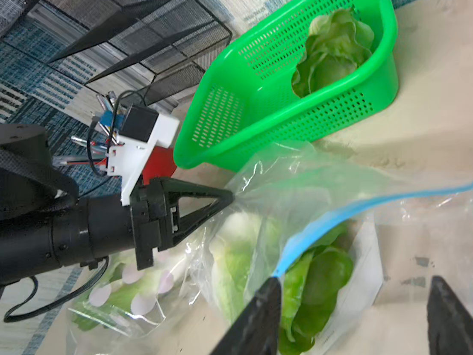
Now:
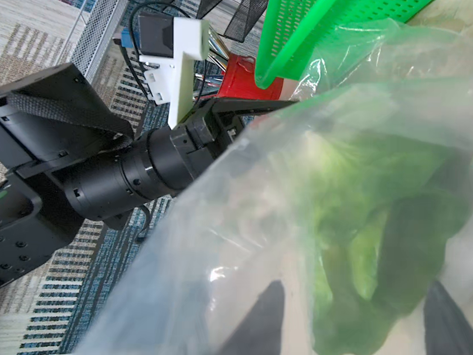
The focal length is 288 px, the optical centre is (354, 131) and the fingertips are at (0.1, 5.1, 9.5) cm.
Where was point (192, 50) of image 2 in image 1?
[164, 140]
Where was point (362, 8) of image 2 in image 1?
[286, 130]
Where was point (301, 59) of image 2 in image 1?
[228, 153]
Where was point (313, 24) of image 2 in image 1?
[251, 135]
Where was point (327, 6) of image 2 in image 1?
[266, 127]
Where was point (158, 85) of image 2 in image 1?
[116, 159]
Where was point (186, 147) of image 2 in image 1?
[141, 218]
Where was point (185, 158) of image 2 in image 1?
[136, 227]
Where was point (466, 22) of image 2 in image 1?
[353, 151]
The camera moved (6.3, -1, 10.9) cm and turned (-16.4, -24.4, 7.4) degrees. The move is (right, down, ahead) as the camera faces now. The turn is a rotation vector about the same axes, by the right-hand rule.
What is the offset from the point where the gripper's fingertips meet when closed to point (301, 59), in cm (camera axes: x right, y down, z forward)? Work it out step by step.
Match in image 1: (228, 153)
Lens distortion: small
With the camera's turn undone = (228, 153) rotated by (16.4, 24.4, -7.4) degrees = (356, 78)
Parallax in x = 356 - 301 = 55 px
Pixels from centre = 356 - 354 = 2 px
Depth = (focal length * move right - pixels from centre * move ahead) / parallax = (288 * 6.3 - 2 * 10.9) / 55 = (1814.4 - 21.8) / 55 = 1792.6 / 55 = 32.6 cm
Right of the camera: about -6.1 cm
Down from the camera: about -7.6 cm
Offset = (right, down, depth) - fingertips = (-6.1, -7.6, 32.6) - (0.1, 5.1, 9.5) = (-6.2, -12.7, 23.1) cm
Would the fingertips close on that exact spot? no
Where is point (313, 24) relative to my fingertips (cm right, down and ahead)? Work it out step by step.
Match in image 1: (251, 135)
Lens distortion: small
With the camera's turn undone = (251, 135) rotated by (16.4, 24.4, -7.4) degrees = (373, 57)
Parallax in x = 373 - 313 = 60 px
Pixels from centre = 373 - 354 = 19 px
Depth = (focal length * move right - pixels from centre * move ahead) / parallax = (288 * 6.3 - 19 * 10.9) / 60 = (1814.4 - 207.1) / 60 = 1607.3 / 60 = 26.8 cm
Right of the camera: about -3.8 cm
Down from the camera: about -9.2 cm
Offset = (right, down, depth) - fingertips = (-3.8, -9.2, 26.8) - (0.1, 5.1, 9.5) = (-3.9, -14.3, 17.3) cm
Would the fingertips close on that exact spot? no
